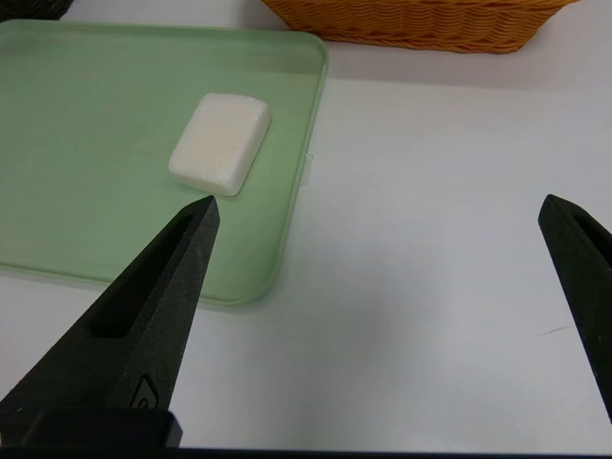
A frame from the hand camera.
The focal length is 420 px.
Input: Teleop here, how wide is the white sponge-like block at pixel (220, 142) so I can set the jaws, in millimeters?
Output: about 62 millimeters
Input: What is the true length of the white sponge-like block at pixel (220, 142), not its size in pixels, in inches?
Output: about 3.5 inches
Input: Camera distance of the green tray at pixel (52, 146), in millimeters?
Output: about 392 millimeters
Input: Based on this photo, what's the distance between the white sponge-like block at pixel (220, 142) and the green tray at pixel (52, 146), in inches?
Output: about 7.1 inches
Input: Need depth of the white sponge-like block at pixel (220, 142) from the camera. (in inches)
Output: about 13.4 inches
